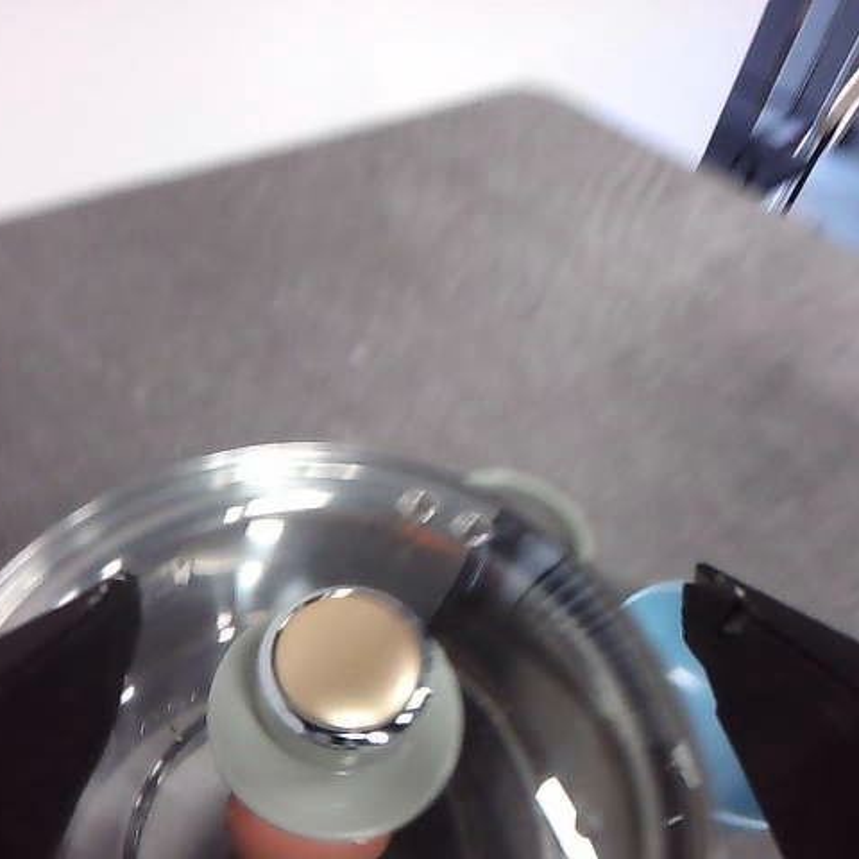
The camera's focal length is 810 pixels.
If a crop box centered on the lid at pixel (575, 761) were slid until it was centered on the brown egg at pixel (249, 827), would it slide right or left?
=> left
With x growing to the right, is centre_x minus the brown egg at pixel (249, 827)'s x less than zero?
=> no
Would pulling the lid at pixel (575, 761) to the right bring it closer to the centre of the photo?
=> no
